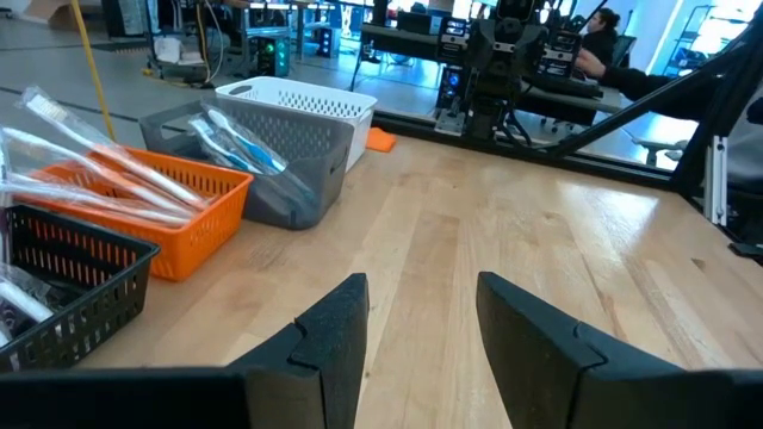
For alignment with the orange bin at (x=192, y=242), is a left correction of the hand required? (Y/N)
Y
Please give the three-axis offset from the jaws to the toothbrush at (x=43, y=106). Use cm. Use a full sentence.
In the end effector's own frame, reaching the toothbrush at (x=43, y=106) takes a move of 32.2 cm left, 3.2 cm up and 26.5 cm forward.
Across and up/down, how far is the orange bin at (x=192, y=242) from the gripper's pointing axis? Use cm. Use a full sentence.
It's 15.8 cm left and 6.2 cm down in the gripper's frame.
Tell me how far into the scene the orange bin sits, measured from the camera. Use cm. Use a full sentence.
The camera sees the orange bin at a depth of 29.4 cm.
